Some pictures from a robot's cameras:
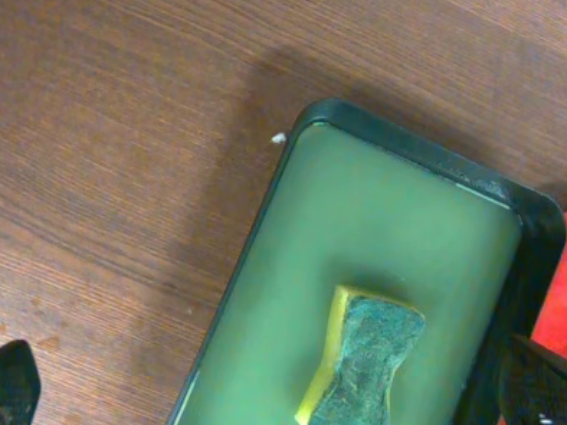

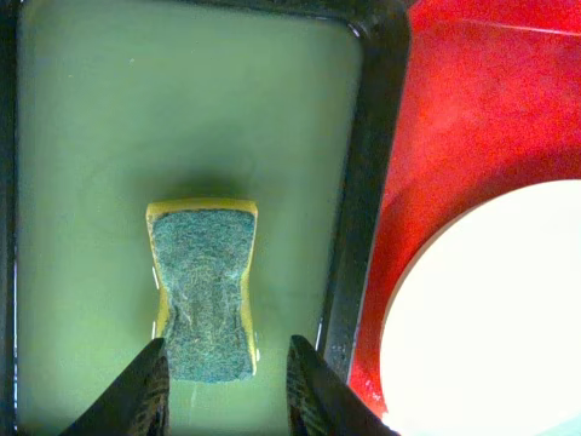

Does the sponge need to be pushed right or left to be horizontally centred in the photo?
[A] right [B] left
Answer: [A]
